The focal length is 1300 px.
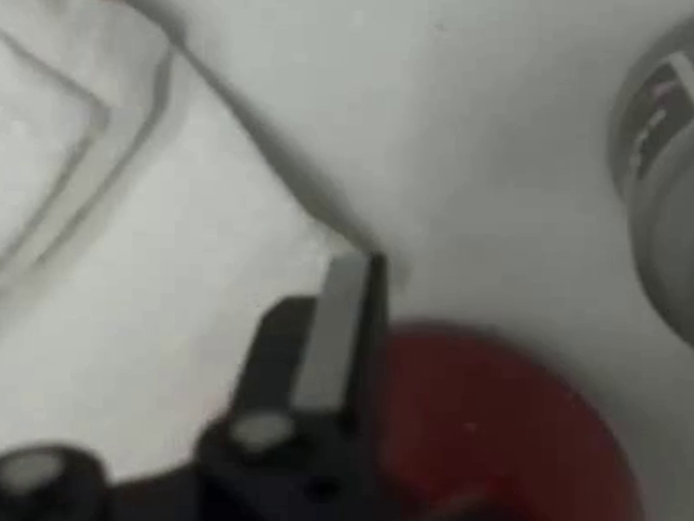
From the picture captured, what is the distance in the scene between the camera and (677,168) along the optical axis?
6.35 inches

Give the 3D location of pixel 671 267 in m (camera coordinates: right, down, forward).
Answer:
(0.041, 0.001, 0.159)

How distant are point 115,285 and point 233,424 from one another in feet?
0.388

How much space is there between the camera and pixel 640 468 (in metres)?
0.238

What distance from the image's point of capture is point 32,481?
112mm

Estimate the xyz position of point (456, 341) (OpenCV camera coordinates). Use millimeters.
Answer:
(20, 14, 229)

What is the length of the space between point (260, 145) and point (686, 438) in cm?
9.3

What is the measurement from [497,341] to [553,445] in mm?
29

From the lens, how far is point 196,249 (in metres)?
0.228

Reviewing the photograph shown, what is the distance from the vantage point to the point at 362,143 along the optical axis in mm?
224

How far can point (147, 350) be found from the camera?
23.8cm

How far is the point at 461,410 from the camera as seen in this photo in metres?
0.208

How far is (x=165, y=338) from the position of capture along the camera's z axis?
0.236 metres

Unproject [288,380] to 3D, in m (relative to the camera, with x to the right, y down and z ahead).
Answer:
(-0.006, 0.012, 0.133)

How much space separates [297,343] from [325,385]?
15 mm

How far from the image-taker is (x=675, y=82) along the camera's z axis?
7.33 inches
